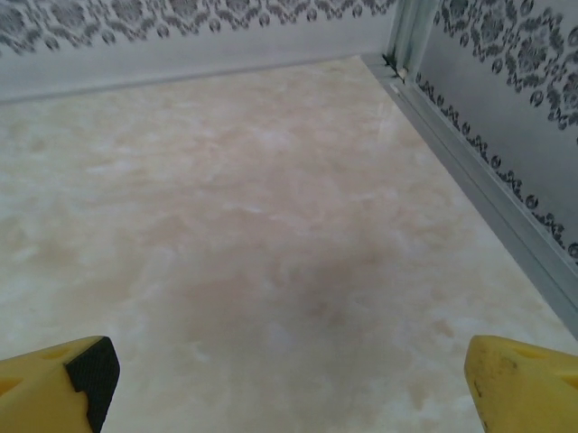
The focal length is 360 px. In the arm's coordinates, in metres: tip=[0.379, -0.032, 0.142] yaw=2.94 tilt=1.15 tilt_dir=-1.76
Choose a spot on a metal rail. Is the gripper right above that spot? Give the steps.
Metal rail: pixel (487, 185)
Going straight down, the gripper lands: below the picture
Error right in the picture ≈ 0.192 m
Error up in the picture ≈ 0.216 m
Picture right, in the arm's axes = (cos(yaw), sin(yaw)) = (cos(2.94), sin(2.94)) = (-0.980, 0.200)
Picture up, in the arm's axes = (-sin(yaw), cos(yaw)) = (-0.200, -0.980)
Move = error right · picture right + error up · picture up = 0.192 · (-0.980, 0.200) + 0.216 · (-0.200, -0.980) = (-0.231, -0.173) m
Goal = tip + move = (0.379, -0.032) + (-0.231, -0.173) = (0.148, -0.205) m
Distance to move = √((-0.231)² + (-0.173)²) = 0.289 m
Lined up (within 0.02 m)? 0.289 ≥ 0.02, so no
